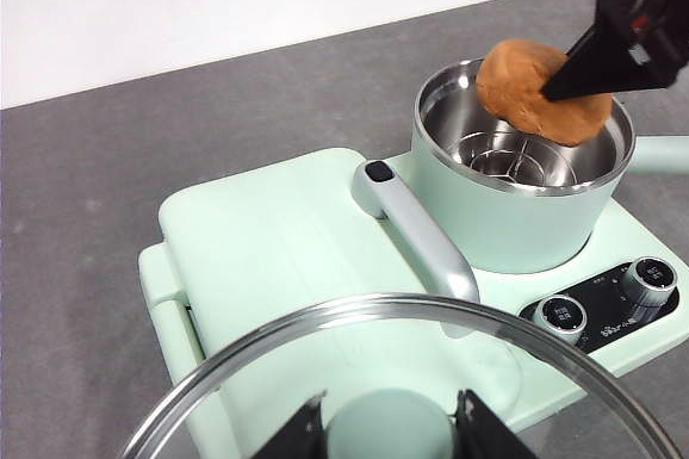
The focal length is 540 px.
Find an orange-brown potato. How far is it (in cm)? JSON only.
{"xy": [517, 67], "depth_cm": 35.4}
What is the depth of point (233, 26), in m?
0.661
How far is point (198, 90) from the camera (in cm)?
63.8
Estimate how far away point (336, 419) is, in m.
0.108
